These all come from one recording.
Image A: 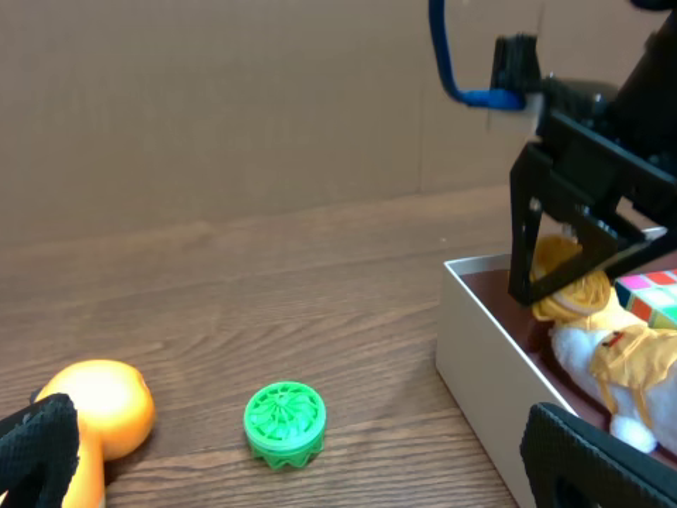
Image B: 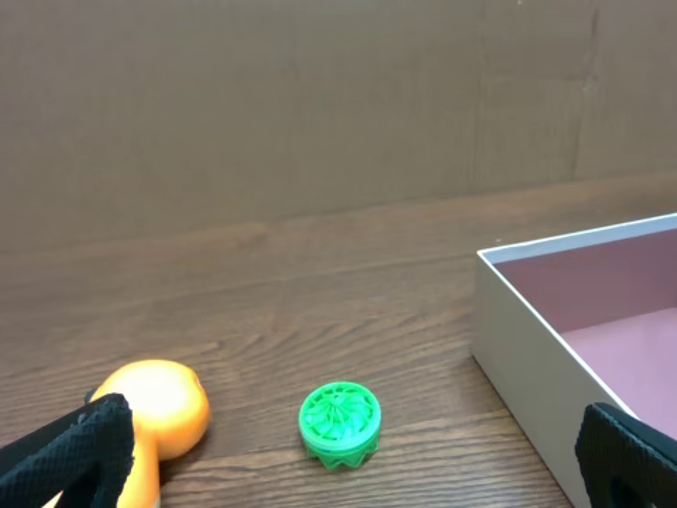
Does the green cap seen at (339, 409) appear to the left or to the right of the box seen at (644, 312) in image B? left
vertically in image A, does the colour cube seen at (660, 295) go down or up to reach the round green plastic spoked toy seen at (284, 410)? down
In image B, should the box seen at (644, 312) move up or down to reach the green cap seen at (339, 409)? down
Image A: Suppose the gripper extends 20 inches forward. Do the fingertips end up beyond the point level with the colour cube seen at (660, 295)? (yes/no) Yes.
